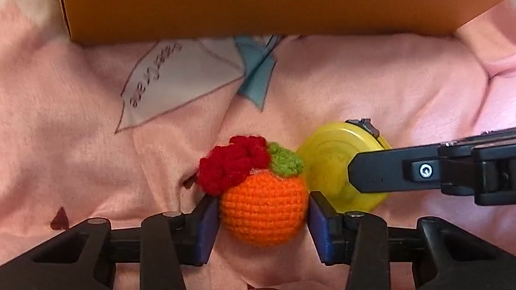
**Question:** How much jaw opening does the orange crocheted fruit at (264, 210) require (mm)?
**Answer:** About 35 mm across.

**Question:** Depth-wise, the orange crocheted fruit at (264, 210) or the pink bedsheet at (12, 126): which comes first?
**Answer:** The pink bedsheet, it seems.

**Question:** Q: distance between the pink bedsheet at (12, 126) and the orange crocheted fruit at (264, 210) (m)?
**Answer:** ~0.101 m

